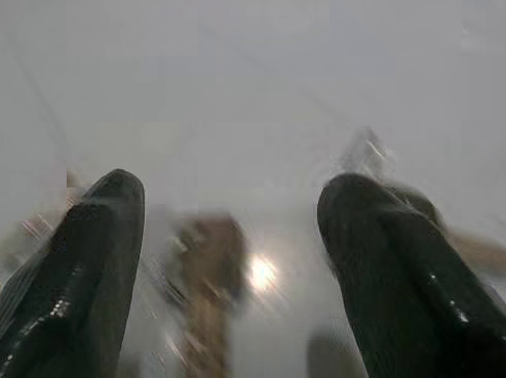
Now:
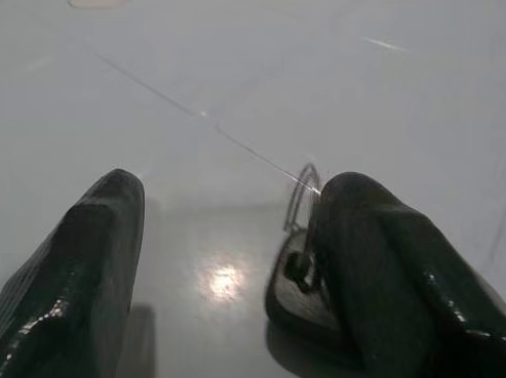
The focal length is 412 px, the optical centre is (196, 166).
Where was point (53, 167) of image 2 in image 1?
[152, 99]
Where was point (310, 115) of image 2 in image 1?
[358, 79]
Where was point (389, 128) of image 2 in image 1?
[422, 94]
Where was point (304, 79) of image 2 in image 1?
[357, 52]
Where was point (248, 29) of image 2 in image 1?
[315, 9]
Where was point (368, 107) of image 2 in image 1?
[408, 77]
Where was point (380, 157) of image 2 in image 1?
[409, 113]
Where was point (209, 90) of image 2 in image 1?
[276, 55]
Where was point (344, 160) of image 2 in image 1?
[380, 112]
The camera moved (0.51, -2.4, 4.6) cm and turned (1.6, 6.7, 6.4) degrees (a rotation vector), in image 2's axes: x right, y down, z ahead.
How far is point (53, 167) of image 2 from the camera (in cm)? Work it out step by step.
Match in image 1: (152, 99)
Lens distortion: small
With the camera's turn undone = (152, 99) rotated by (-1.6, -6.7, -6.4) degrees = (96, 118)
Disparity in y = 118 - 167 = -49 px
Pixels from centre = 118 - 166 = -48 px
Depth = (focal length * move down - pixels from centre * move ahead) / disparity = (412 * (-2.4) - (-48) * 4.6) / (-49) = (-988.8 - (-220.8)) / (-49) = -768 / (-49) = 15.7 cm
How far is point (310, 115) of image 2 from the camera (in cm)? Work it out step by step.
Match in image 1: (358, 79)
Lens distortion: small
With the camera's turn undone = (358, 79) rotated by (-1.6, -6.7, -6.4) degrees = (294, 80)
Disparity in y = 80 - 115 = -35 px
Pixels from centre = 80 - 166 = -86 px
Depth = (focal length * move down - pixels from centre * move ahead) / disparity = (412 * (-2.4) - (-86) * 4.6) / (-35) = (-988.8 - (-395.6)) / (-35) = -593.2 / (-35) = 16.9 cm
